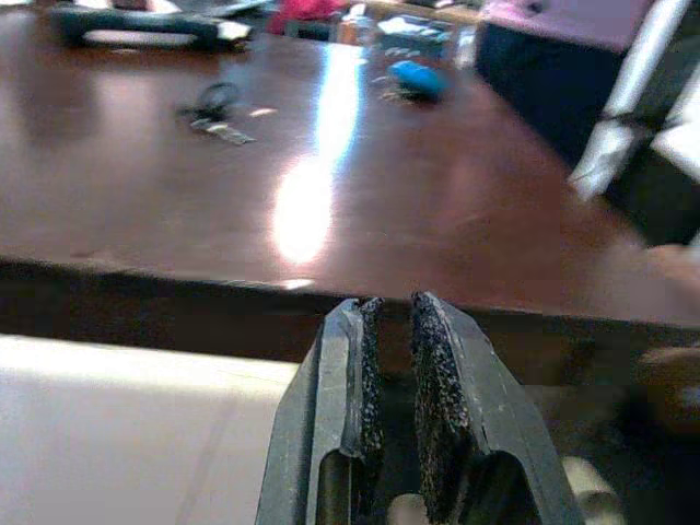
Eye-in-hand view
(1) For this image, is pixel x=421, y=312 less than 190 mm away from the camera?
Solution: Yes.
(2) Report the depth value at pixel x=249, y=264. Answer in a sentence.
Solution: Its depth is about 263 mm.
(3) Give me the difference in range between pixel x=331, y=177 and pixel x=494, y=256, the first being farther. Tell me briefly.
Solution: 65 mm.
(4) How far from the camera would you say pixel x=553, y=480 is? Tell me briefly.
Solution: 64 mm or so.
